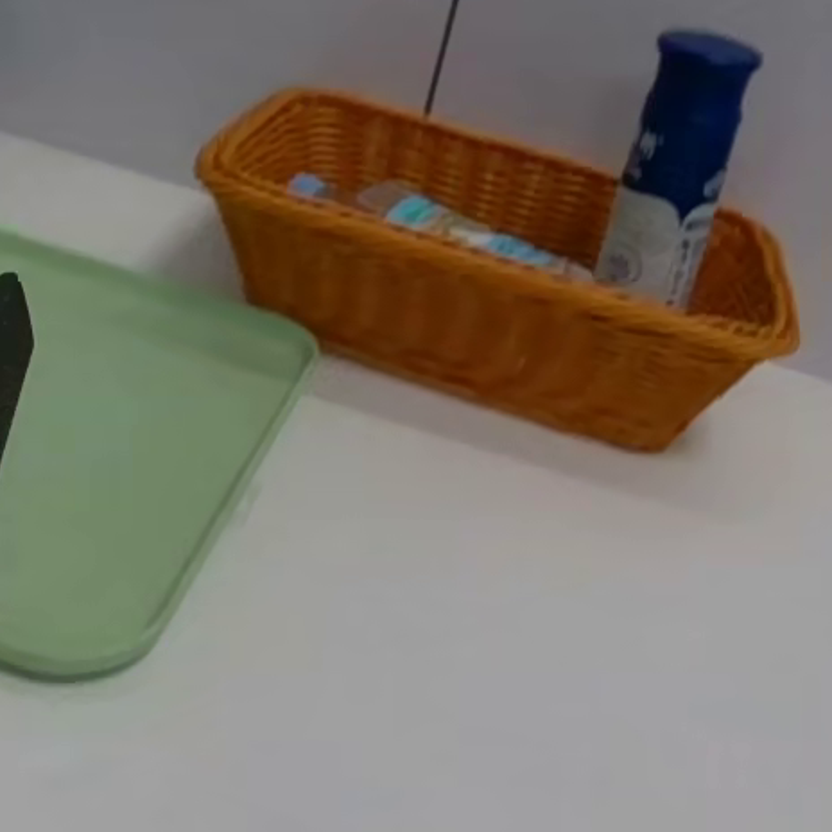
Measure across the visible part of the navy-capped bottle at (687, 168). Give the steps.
True size ≈ 4.5 cm
Edge pixels: (632, 152), (723, 179)
Apparent size = √((723 - 632)² + (179 - 152)²) = 95 px
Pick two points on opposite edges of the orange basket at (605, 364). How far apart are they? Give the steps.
True size ≈ 26.1 cm
Edge pixels: (202, 182), (768, 358)
Apparent size = √((768 - 202)² + (358 - 182)²) = 593 px
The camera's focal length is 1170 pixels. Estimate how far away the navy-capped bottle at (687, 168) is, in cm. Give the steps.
Depth = focal length × true size / apparent size = 1170 × 4.5 / 95 = 55.4 cm
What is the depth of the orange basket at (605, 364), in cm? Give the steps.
Depth = focal length × true size / apparent size = 1170 × 26.1 / 593 = 51.5 cm
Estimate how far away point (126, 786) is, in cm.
33.3
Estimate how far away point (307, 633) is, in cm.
40.6
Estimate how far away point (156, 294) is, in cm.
58.6
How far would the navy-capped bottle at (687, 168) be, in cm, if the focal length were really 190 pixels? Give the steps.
Depth = focal length × true size / apparent size = 190 × 4.5 / 95 = 9.0 cm
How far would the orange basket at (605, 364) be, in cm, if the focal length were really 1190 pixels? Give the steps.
Depth = focal length × true size / apparent size = 1190 × 26.1 / 593 = 52.4 cm
